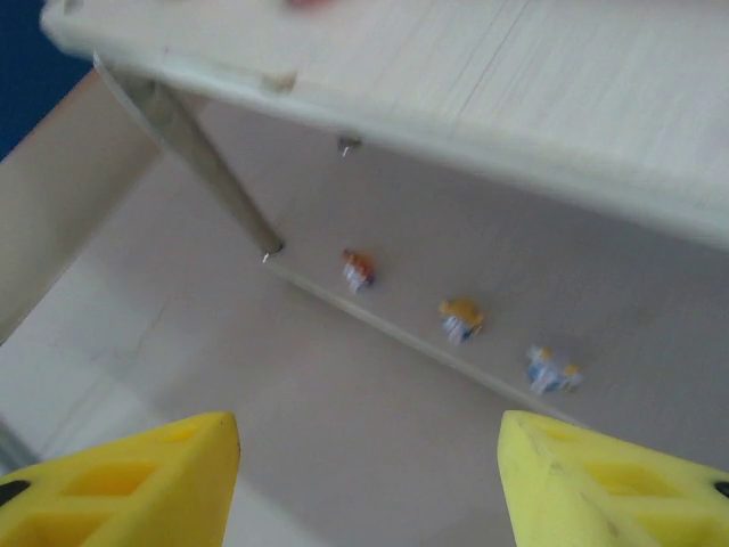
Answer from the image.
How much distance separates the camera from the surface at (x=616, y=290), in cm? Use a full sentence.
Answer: The estimated depth of the surface at (x=616, y=290) from the camera is 38.6 cm.
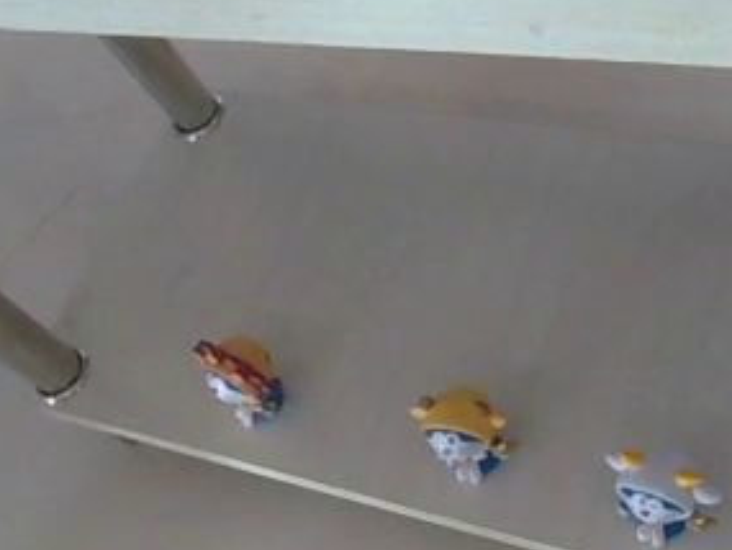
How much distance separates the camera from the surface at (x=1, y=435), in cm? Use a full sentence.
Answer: The estimated depth of the surface at (x=1, y=435) from the camera is 59.9 cm.
